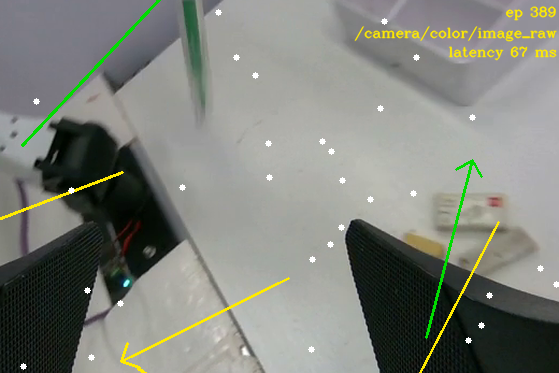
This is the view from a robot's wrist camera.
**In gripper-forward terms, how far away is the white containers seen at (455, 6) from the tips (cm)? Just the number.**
29

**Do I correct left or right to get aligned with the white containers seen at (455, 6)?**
right

